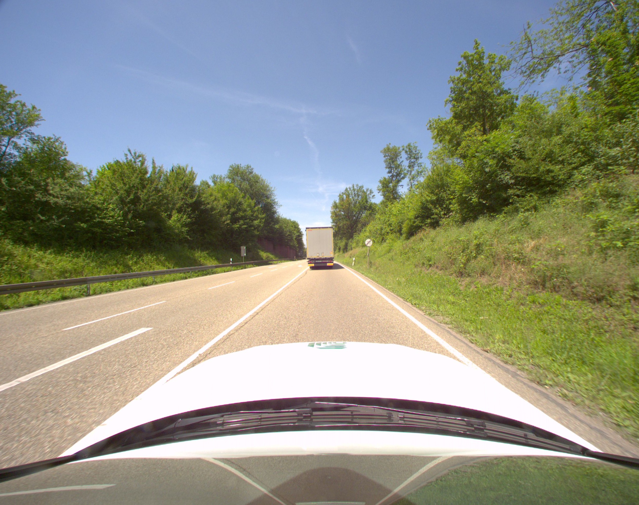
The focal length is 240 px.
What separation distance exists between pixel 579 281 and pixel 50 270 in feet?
61.9

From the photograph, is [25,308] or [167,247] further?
[167,247]

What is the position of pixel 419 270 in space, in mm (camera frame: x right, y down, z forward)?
(4564, 920, 11371)

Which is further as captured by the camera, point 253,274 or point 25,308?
point 253,274

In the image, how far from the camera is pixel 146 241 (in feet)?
63.6

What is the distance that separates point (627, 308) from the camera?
4.00 metres

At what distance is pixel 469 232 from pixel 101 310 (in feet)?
44.5

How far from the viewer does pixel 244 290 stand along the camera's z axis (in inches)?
412

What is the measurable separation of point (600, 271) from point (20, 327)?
12513 millimetres

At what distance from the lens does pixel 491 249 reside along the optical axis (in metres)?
7.76

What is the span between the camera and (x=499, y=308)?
5.68 m

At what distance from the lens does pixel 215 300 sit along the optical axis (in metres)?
8.49

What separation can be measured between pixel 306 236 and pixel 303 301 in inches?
571

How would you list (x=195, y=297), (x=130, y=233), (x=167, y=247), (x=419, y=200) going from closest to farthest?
(x=195, y=297) < (x=419, y=200) < (x=130, y=233) < (x=167, y=247)

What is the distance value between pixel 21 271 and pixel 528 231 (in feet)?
63.3

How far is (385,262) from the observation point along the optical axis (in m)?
17.8

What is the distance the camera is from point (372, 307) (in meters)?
6.62

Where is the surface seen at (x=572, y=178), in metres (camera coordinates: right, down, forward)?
(7.42, -2.15, 7.15)

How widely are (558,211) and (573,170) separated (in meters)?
1.92

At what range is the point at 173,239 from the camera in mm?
24691

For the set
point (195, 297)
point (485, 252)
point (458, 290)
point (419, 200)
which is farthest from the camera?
point (419, 200)

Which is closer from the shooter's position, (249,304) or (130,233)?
(249,304)

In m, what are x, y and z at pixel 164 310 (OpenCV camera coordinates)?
(-4.67, 1.73, 7.02)
